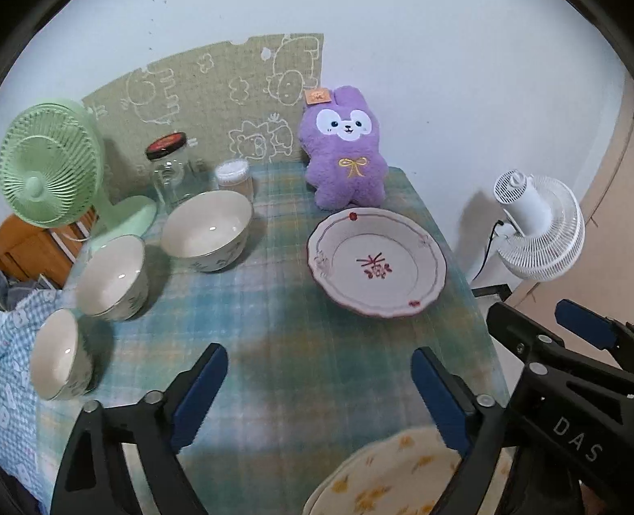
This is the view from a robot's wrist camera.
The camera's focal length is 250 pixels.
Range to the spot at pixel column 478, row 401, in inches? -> 2.4 inches
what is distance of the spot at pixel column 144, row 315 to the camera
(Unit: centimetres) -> 27.0 centimetres
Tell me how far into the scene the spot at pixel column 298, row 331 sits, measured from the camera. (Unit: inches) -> 10.4 inches
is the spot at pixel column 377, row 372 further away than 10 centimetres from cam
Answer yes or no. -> yes
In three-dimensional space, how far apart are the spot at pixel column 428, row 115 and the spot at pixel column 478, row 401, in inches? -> 20.9 inches
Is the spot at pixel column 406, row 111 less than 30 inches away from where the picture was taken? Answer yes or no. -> yes
